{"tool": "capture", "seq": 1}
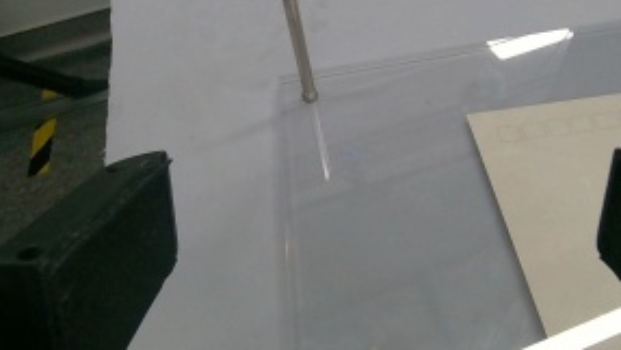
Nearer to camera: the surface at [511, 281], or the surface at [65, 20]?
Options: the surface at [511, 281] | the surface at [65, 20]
the surface at [511, 281]
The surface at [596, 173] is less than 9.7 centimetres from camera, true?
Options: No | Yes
No
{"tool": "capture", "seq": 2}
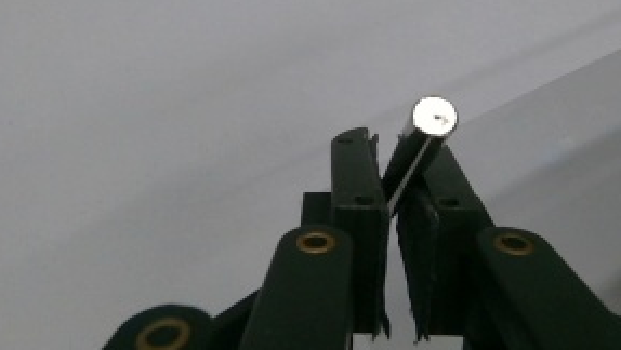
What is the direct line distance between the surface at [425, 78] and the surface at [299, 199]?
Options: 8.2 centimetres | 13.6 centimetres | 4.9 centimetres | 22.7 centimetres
8.2 centimetres
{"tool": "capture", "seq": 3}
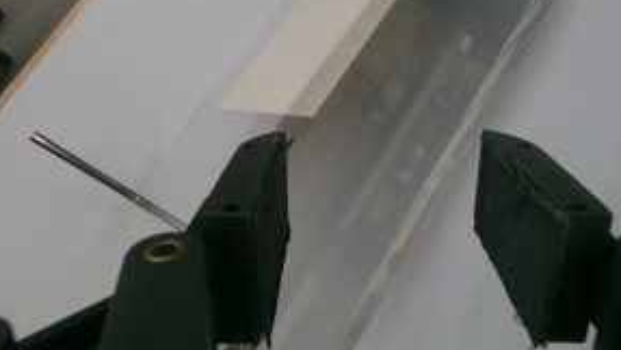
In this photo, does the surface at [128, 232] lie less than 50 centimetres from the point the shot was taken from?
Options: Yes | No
Yes
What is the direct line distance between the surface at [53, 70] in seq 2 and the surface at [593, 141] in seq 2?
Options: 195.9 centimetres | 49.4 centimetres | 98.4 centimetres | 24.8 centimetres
24.8 centimetres
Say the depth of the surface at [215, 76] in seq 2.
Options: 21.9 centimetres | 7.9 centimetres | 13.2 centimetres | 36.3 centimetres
21.9 centimetres
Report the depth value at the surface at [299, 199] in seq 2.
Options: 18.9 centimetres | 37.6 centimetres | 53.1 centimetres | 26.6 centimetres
18.9 centimetres
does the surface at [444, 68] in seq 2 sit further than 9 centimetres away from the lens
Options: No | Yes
Yes
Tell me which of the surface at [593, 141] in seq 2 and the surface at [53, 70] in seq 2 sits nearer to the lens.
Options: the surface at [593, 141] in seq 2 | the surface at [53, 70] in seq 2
the surface at [593, 141] in seq 2
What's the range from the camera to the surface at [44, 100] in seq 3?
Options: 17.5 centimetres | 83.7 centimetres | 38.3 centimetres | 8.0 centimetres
38.3 centimetres
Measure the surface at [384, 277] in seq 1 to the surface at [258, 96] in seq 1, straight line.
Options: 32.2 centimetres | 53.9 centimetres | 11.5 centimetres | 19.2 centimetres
11.5 centimetres
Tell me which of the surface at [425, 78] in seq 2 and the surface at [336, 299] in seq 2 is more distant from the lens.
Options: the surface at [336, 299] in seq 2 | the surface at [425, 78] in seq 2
the surface at [425, 78] in seq 2
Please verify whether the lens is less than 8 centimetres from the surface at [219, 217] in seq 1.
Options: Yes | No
No
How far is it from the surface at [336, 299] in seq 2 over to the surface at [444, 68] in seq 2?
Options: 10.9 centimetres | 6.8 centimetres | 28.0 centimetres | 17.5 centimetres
17.5 centimetres
